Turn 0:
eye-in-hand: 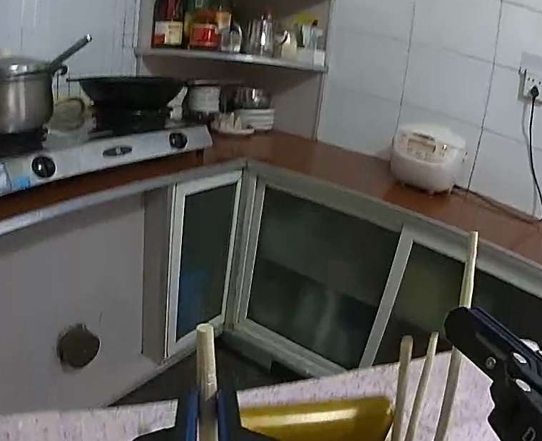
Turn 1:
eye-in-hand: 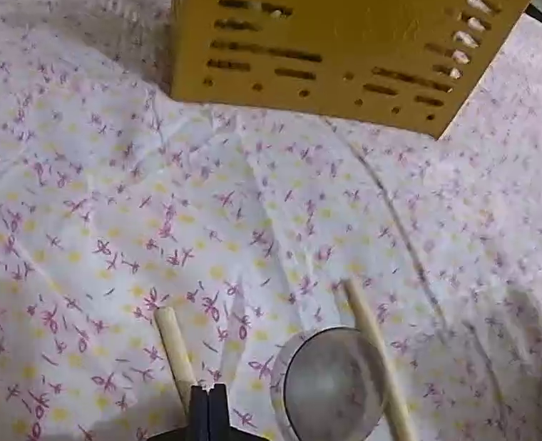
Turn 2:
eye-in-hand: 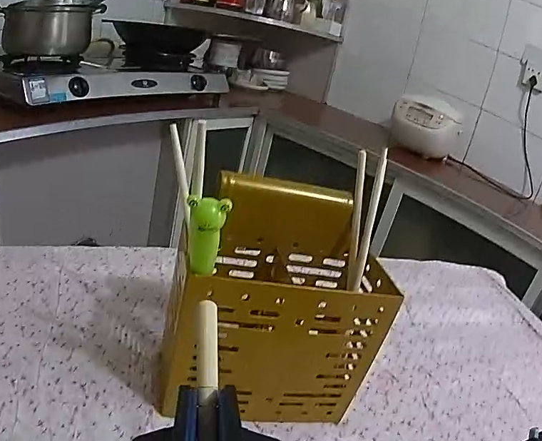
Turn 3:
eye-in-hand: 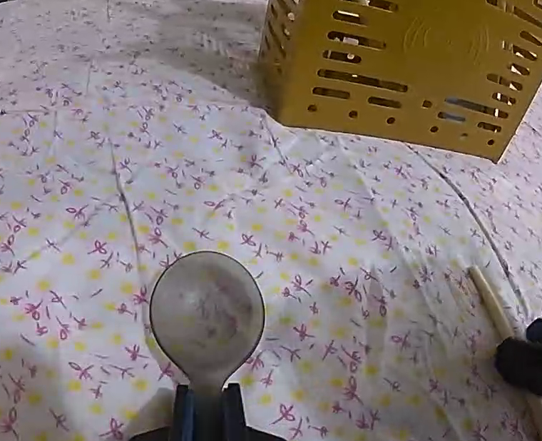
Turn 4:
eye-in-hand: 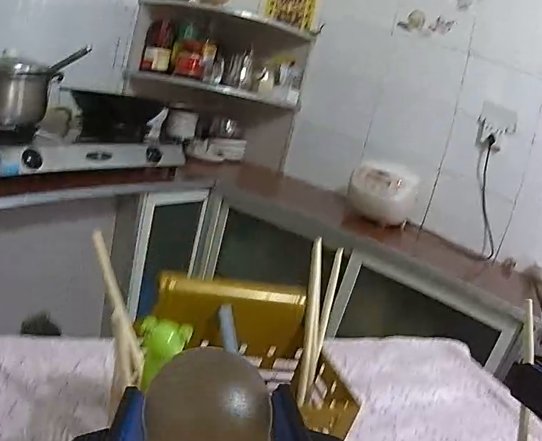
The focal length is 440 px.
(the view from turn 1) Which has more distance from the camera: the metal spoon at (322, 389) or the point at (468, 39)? That would be the point at (468, 39).
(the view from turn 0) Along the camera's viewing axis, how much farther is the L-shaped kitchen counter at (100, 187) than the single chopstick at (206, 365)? That's about 807 millimetres.
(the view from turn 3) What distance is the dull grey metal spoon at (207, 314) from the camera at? Approximately 135 millimetres.
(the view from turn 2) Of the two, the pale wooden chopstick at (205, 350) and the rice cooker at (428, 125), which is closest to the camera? The pale wooden chopstick sits closer.
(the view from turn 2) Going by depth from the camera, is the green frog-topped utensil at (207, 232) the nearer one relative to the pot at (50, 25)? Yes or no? yes
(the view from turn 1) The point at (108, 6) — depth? Roughly 220 millimetres.
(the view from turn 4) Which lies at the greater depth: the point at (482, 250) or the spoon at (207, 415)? The point at (482, 250) lies farther out.
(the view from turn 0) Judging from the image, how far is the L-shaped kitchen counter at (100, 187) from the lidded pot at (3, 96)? The distance is about 313 millimetres.
